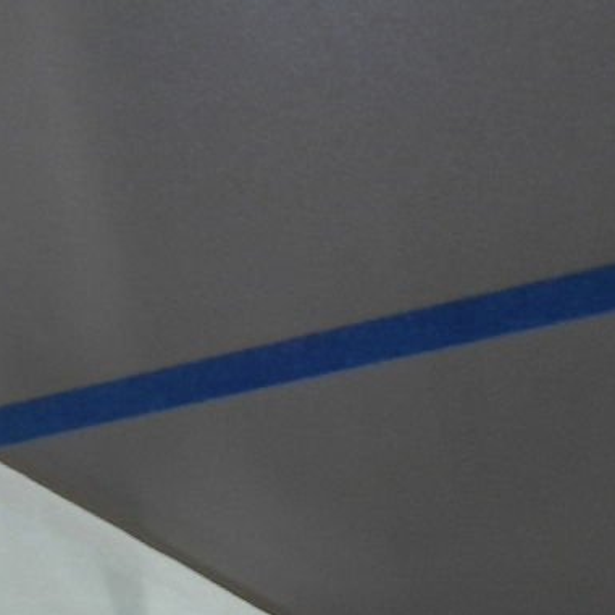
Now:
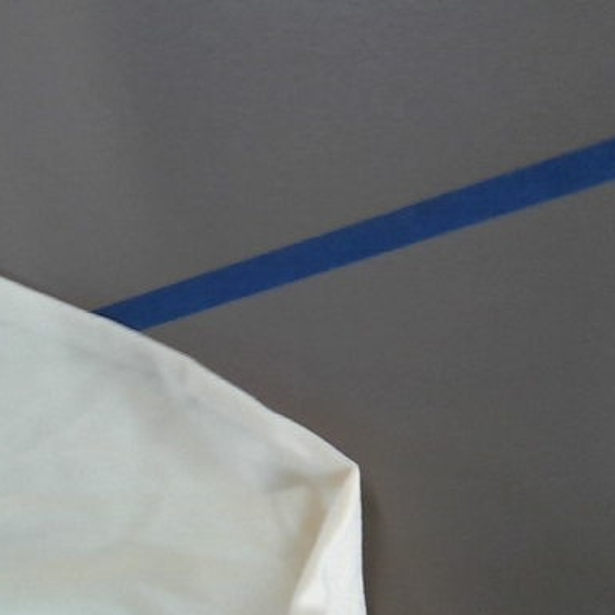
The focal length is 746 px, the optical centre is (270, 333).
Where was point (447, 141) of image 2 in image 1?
[336, 269]
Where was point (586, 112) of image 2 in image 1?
[486, 251]
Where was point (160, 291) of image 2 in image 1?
[12, 408]
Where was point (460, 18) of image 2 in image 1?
[356, 138]
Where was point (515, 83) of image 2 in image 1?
[411, 213]
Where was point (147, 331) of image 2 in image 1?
out of view
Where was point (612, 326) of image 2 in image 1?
[505, 489]
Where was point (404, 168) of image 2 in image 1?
[287, 295]
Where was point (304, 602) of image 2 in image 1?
out of view
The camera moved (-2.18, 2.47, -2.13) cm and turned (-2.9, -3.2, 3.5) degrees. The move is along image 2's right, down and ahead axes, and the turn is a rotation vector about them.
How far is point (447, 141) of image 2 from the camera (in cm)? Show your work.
Match in image 1: (336, 269)
Lens distortion: small
Without the rotation = (336, 269) rotated by (2.9, 3.2, -3.5) degrees = (373, 225)
Parallax in y = 225 − 141 = 84 px
Pixels from centre = 225 − 333 = -108 px
Depth = (focal length × move down − pixels from centre × move ahead) / parallax = (746 × 2.47 − (-108) × (-2.13)) / 84 = (1842.62 − 230.04) / 84 = 1612.58 / 84 = 19.2 cm
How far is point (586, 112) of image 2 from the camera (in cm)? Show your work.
Match in image 1: (486, 251)
Lens distortion: small
Without the rotation = (486, 251) rotated by (2.9, 3.2, -3.5) degrees = (527, 196)
Parallax in y = 196 − 112 = 84 px
Pixels from centre = 196 − 333 = -137 px
Depth = (focal length × move down − pixels from centre × move ahead) / parallax = (746 × 2.47 − (-137) × (-2.13)) / 84 = (1842.62 − 291.81) / 84 = 1550.81 / 84 = 18.5 cm
